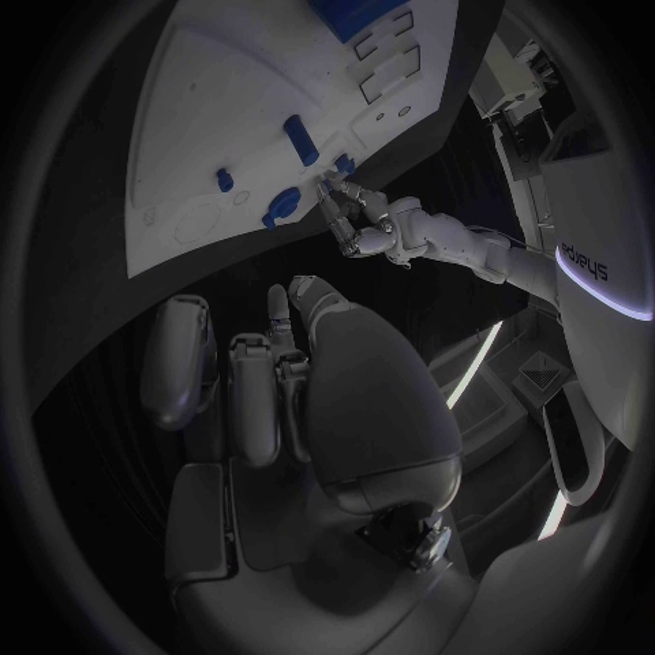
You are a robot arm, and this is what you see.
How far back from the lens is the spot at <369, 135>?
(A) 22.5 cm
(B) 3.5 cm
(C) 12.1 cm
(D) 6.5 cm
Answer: (A)
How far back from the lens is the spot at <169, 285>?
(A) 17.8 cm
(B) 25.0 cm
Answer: (B)
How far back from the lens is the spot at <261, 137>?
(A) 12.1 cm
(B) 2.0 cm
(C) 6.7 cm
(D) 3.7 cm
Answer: (A)
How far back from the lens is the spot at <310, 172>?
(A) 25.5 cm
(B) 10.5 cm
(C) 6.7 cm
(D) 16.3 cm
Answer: (A)
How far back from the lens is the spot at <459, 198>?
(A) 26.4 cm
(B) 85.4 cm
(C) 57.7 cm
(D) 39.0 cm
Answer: (B)
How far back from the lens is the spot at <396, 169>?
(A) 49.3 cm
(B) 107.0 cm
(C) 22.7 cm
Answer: (A)
